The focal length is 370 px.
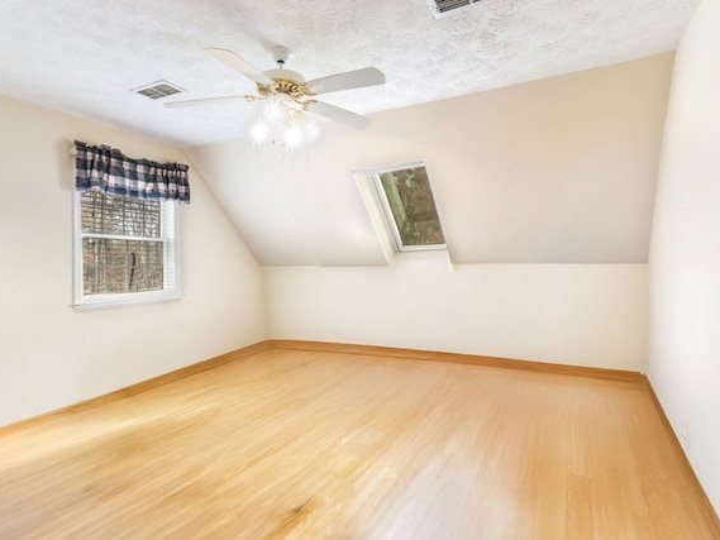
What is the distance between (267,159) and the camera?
3975 millimetres

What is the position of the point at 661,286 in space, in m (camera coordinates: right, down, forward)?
(2.26, 0.12, 2.76)

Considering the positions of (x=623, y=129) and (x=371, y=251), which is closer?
(x=623, y=129)

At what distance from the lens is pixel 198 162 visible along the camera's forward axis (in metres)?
4.28

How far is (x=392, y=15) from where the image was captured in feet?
6.28

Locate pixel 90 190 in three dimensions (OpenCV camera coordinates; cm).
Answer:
(-237, -70, 331)

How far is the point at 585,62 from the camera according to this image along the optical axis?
93.1 inches

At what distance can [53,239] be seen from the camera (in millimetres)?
3099

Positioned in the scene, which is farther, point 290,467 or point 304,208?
point 304,208

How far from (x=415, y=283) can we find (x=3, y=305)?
376 cm

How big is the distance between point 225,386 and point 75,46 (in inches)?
116

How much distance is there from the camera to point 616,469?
2.05m

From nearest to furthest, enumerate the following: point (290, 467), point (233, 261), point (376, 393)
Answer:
point (290, 467), point (376, 393), point (233, 261)

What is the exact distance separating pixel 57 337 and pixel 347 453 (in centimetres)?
260

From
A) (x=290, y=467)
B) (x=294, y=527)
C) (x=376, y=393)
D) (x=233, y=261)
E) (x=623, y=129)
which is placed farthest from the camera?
(x=233, y=261)

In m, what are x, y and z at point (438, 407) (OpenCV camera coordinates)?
(0.64, 1.13, 3.04)

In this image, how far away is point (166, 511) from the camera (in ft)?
6.02

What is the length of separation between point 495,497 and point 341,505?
0.77 m

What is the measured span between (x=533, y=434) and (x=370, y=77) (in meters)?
2.46

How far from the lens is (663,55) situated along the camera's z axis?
2256 millimetres

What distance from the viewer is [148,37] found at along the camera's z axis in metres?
2.08

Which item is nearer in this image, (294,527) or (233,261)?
(294,527)

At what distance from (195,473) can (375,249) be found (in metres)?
3.00
